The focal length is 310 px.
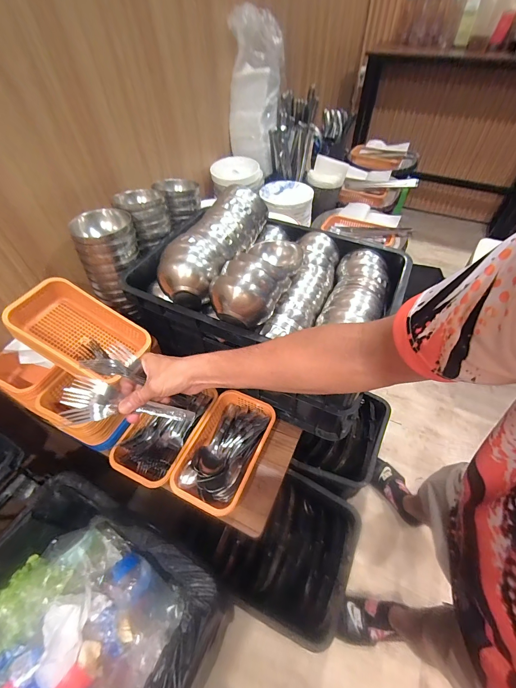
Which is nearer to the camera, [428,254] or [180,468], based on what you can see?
[180,468]

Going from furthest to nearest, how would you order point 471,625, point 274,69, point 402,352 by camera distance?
point 274,69
point 471,625
point 402,352

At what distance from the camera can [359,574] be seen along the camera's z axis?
1106 mm

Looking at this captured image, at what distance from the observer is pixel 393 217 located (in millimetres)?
1069

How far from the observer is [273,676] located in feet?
3.159

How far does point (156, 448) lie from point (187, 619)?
10.82 inches

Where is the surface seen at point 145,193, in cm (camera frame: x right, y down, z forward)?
(-25.7, -34.2, 70.3)

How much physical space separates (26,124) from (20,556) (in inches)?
33.54

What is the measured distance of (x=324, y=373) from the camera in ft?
1.280

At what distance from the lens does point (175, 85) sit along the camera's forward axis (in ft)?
2.663

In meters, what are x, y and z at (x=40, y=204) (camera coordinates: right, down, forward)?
(-0.427, -0.273, 0.605)

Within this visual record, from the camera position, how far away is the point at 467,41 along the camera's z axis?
1.544 metres

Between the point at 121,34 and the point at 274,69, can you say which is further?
the point at 274,69

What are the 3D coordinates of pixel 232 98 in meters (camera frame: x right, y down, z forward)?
(-0.088, -0.829, 1.043)

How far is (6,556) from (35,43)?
0.961m

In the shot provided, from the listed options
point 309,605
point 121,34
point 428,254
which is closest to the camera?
point 121,34

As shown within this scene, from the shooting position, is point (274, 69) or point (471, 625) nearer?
point (471, 625)

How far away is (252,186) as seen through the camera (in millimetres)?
1052

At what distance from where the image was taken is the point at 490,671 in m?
0.419

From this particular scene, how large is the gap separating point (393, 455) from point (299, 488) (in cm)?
55.9

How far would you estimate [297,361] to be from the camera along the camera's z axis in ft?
1.309

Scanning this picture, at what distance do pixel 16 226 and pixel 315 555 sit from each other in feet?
3.529

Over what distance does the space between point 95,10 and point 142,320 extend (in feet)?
1.962
